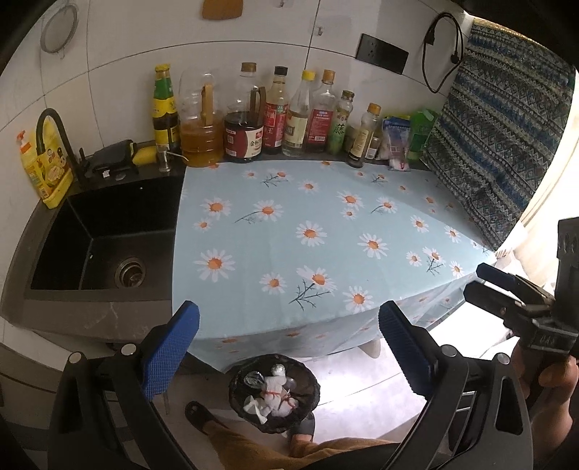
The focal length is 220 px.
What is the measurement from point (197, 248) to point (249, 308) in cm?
14.2

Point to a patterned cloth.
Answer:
[499,145]

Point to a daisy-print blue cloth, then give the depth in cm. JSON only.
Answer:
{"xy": [311, 231], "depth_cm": 43.0}

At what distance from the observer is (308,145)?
0.602 meters

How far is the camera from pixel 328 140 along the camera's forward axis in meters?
0.610

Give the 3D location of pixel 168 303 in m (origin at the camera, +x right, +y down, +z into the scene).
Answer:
(-0.186, 0.095, 0.297)

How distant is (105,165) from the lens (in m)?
0.437

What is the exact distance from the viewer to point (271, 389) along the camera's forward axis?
0.533 meters

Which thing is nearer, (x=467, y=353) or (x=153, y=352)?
(x=153, y=352)

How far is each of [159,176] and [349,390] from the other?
125.1 centimetres

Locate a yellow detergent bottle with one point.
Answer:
(45, 166)

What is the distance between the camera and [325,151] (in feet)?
2.101

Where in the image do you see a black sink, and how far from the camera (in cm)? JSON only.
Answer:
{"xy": [101, 239], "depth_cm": 52.9}

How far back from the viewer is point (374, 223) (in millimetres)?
476

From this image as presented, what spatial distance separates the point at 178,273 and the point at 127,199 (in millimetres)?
342

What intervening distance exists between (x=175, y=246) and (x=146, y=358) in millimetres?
331

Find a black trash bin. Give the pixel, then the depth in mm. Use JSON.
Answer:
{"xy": [274, 393], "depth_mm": 528}

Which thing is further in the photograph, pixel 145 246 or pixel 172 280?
pixel 145 246

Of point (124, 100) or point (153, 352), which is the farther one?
point (124, 100)

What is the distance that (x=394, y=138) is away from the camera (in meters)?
0.618

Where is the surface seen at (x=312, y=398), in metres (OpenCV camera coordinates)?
(0.061, 0.450, 0.527)

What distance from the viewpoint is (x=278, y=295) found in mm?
339
